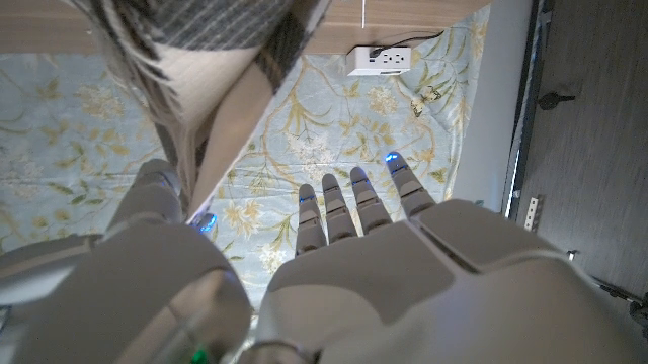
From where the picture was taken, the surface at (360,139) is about 0.6 metres away.
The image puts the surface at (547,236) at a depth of 1.4 metres.
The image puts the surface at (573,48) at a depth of 1.2 metres.
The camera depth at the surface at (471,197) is 1.6 metres.
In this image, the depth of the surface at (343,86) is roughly 0.6 metres.
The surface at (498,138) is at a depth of 1.5 metres.
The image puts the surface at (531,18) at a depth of 1.3 metres.
